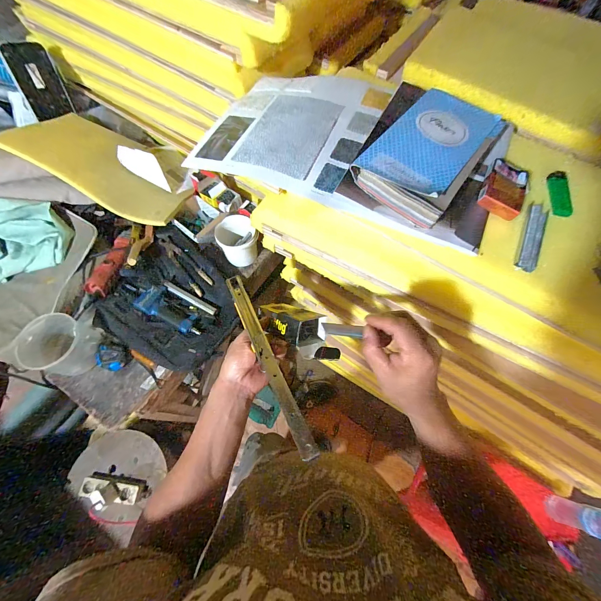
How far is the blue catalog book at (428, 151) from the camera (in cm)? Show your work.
Opposite edges: (463, 101), (384, 206)
True size ≈ 18.9 cm
Apparent size = √((463 - 384)² + (206 - 101)²) = 131 px
Focal length ≈ 280 px
Depth = focal length × true size / apparent size = 280 × 18.9 / 131 = 40.4 cm
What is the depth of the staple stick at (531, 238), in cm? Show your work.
Opposite edges: (540, 204), (523, 271)
True size ≈ 9.1 cm
Apparent size = √((540 - 523)² + (271 - 204)²) = 69 px
Depth = focal length × true size / apparent size = 280 × 9.1 / 69 = 36.9 cm
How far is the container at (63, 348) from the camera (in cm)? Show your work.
Opposite edges: (14, 341), (101, 341)
True size ≈ 23.1 cm
Apparent size = 101 - 14 = 87 px
Depth = focal length × true size / apparent size = 280 × 23.1 / 87 = 74.3 cm
